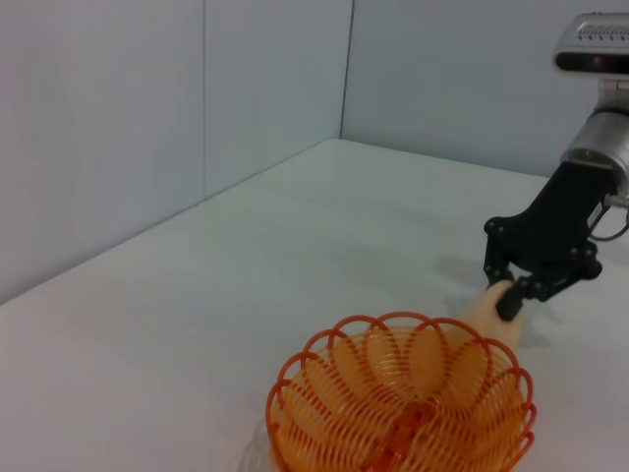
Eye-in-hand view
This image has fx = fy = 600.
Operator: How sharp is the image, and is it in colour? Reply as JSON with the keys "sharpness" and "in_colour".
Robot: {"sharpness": "slightly soft", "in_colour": true}
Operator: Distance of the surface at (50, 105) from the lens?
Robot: approximately 447 mm
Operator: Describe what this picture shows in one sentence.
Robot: A robot arm with a black gripper holds a pale, yellowish object just behind an orange woven basket that has a reddish-orange item inside it.
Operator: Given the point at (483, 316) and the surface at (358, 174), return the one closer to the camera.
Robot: the point at (483, 316)
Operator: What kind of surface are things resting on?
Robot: A plain white surface
